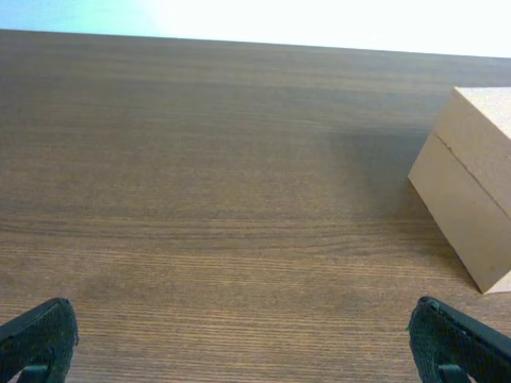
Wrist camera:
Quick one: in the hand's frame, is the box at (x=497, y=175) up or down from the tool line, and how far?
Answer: It's 0.023 m down in the gripper's frame.
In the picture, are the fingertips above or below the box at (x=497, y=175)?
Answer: In the picture, the fingertips are below the box at (x=497, y=175).
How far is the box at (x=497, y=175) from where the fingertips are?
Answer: About 0.233 m straight-line.
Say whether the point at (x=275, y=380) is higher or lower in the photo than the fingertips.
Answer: The point at (x=275, y=380) is lower in the photo.
